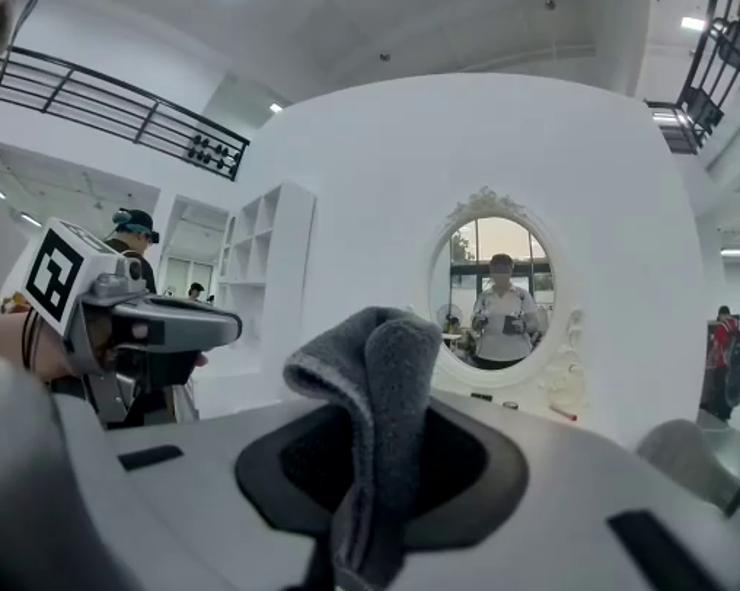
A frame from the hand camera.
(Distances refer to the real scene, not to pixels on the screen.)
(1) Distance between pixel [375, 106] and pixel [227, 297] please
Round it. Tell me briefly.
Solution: Straight line: 175 centimetres.
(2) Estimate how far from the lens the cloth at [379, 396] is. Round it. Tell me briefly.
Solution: The cloth at [379, 396] sits about 8 centimetres away.
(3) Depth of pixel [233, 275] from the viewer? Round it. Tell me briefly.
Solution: Roughly 160 centimetres from the viewpoint.
